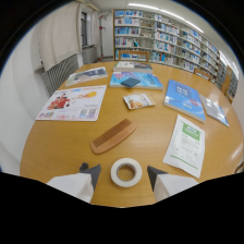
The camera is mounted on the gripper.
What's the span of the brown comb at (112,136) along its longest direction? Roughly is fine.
It's 13 centimetres long.
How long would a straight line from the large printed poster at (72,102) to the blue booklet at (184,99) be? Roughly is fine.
About 49 centimetres.
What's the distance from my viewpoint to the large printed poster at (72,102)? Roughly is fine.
It's roughly 35 centimetres from the lens.
